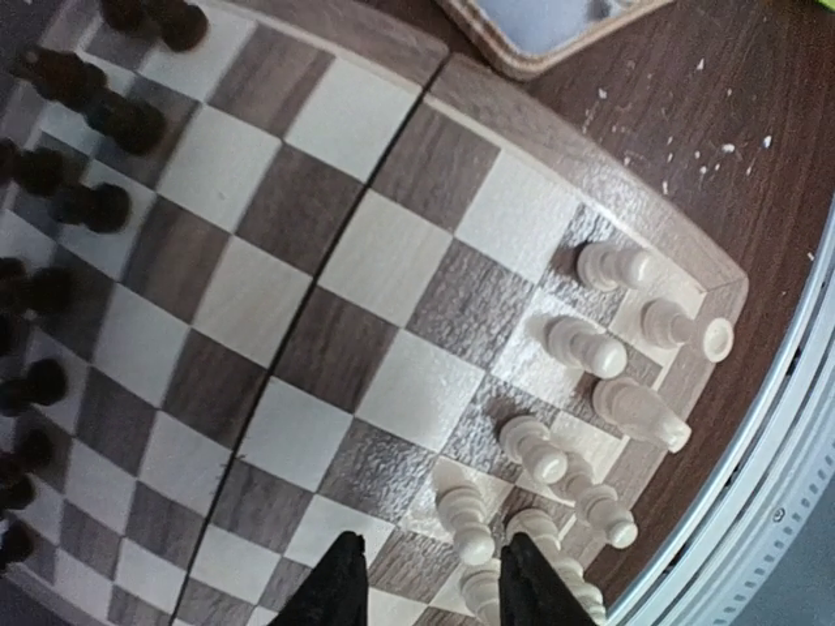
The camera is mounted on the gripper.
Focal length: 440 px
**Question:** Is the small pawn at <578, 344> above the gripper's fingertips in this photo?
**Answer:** yes

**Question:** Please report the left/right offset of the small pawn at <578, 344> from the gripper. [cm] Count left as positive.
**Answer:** -4.1

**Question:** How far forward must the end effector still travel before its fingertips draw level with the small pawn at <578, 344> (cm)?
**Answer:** 4.5

